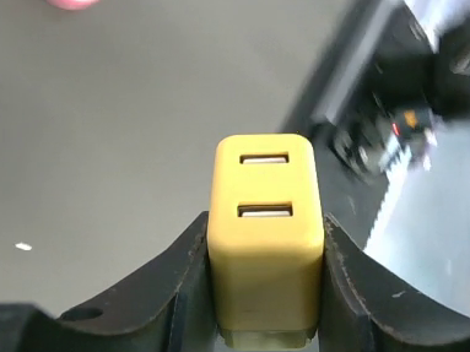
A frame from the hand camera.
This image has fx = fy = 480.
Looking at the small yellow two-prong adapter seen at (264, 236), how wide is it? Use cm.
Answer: About 2.5 centimeters
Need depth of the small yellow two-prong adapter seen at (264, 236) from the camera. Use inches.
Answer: About 4.0 inches
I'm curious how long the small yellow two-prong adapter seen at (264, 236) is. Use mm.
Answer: About 54 millimeters
